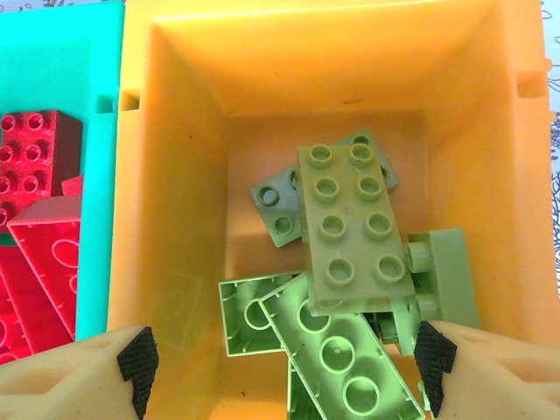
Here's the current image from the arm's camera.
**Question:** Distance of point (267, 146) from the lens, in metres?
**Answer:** 0.171 metres.

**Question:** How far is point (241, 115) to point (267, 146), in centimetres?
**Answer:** 2.1 centimetres.

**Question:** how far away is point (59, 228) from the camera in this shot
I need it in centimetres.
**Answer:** 12.7 centimetres.

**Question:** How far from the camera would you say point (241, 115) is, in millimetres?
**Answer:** 172 millimetres.

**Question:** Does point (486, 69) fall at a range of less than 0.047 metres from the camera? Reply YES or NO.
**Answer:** NO.

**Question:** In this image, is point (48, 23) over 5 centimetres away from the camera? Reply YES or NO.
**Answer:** YES.

